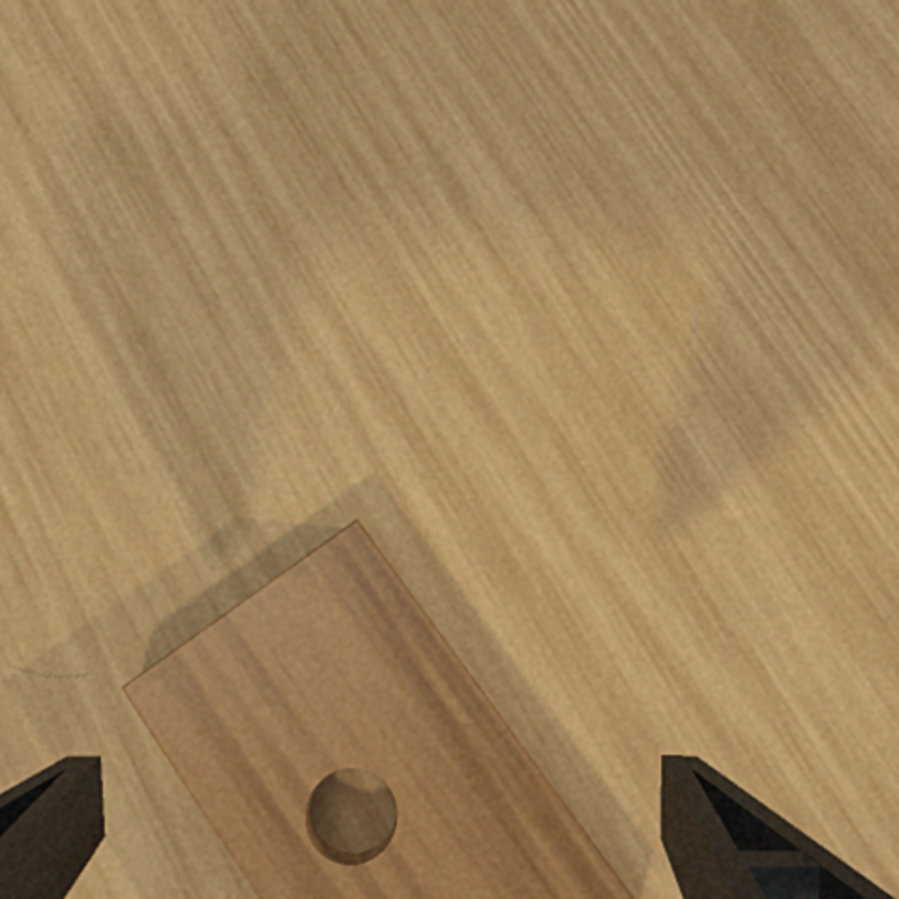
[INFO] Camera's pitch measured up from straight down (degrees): 14°
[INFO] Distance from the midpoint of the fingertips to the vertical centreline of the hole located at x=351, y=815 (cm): 0.8 centimetres
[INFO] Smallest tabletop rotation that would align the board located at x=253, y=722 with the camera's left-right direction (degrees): 53°
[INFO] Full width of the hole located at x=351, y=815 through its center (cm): 1.5 centimetres
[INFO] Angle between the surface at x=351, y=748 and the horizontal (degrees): 0°
